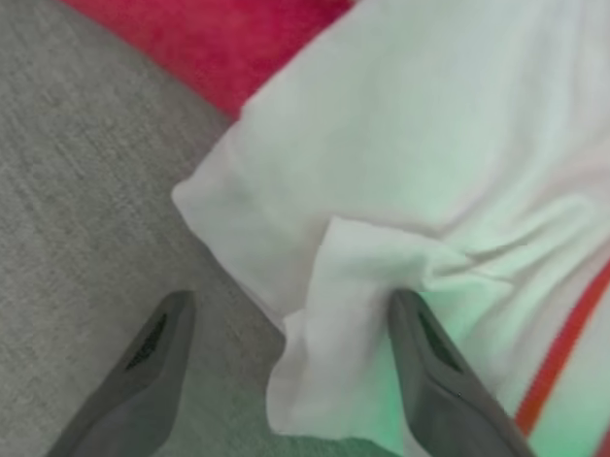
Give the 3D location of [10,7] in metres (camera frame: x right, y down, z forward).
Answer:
(-0.066, -0.050, 0.101)

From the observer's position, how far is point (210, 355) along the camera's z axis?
12.5cm

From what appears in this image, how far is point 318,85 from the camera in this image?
8.9cm

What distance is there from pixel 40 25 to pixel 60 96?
0.64 inches

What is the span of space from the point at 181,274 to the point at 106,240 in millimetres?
20

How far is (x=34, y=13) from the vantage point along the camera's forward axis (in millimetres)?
102

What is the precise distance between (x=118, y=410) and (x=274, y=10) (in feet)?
0.286

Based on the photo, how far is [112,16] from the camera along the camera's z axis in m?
0.105

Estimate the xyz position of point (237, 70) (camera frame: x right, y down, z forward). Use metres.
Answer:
(-0.015, -0.036, 0.107)

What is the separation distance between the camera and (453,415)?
7.4 centimetres

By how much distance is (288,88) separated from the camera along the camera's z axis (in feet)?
0.293

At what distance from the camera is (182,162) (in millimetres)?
115

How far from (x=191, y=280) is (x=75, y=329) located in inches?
1.23

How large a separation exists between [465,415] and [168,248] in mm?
77

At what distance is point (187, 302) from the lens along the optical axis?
0.101 meters

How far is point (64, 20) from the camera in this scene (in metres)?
0.104

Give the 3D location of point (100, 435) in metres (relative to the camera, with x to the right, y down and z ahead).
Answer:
(-0.032, 0.032, 0.072)

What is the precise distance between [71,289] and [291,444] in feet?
0.243
